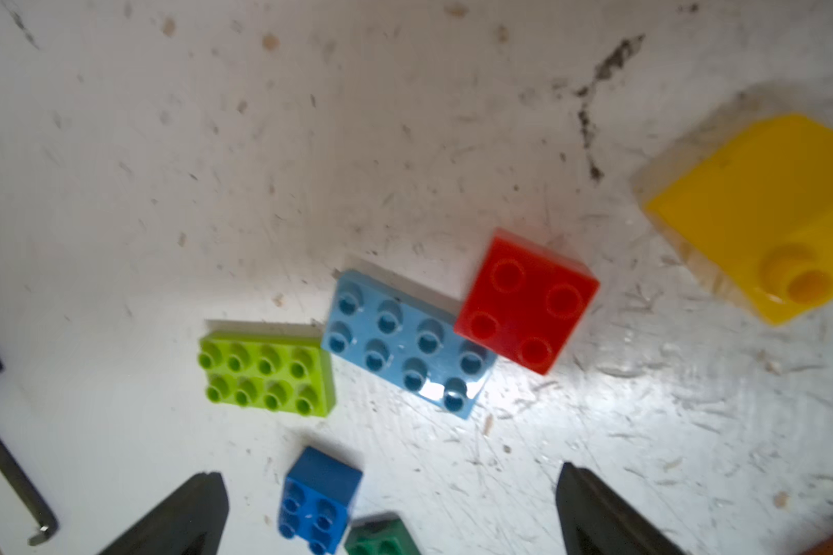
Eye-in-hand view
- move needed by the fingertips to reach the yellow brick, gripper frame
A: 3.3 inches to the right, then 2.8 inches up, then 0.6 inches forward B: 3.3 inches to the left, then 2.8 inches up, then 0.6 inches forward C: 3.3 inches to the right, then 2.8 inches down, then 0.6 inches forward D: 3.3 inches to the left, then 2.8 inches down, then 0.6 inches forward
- A
